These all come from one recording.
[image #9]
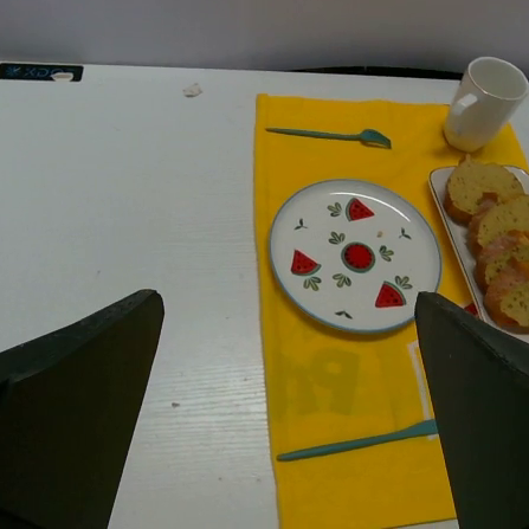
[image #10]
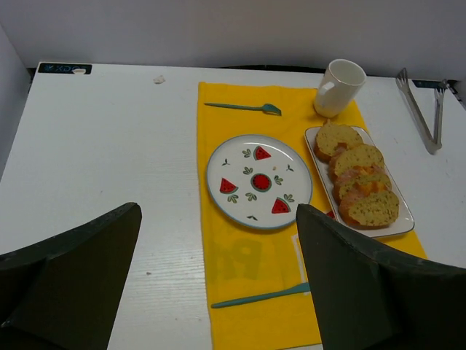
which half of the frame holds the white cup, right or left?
right
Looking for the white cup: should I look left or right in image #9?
right
